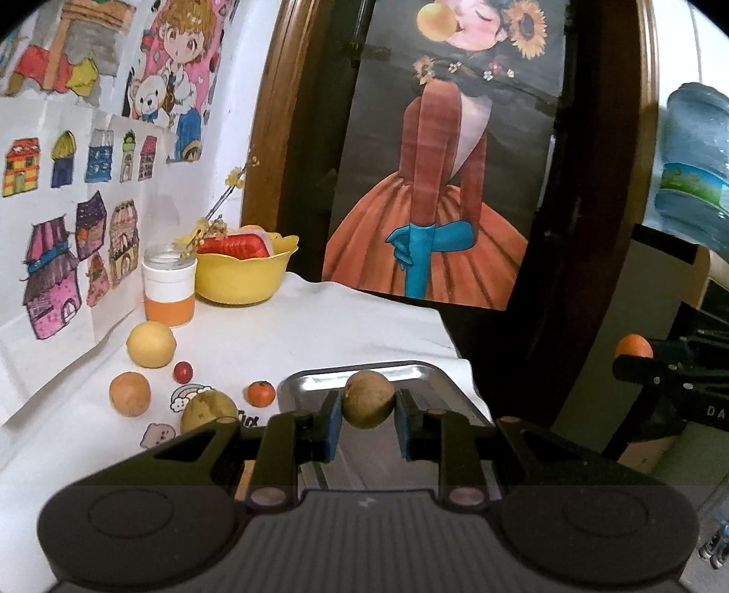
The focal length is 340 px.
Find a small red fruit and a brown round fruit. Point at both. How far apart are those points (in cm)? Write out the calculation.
Small red fruit: at (183, 372), depth ≈ 33.5 cm
Brown round fruit: at (369, 391), depth ≈ 15.1 cm
Difference across the image ≈ 20.8 cm
Depth difference = 33.5 − 15.1 = 18.4 cm
Straight-line distance = √(difference across the image² + depth difference²) = √(20.8² + 18.4²) = 27.8 cm
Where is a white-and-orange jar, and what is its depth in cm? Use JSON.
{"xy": [169, 285], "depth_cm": 40.3}
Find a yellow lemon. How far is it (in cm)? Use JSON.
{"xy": [150, 343], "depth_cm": 32.7}
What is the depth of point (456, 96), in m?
0.761
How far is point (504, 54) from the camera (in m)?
0.704
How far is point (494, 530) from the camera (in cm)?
4.5
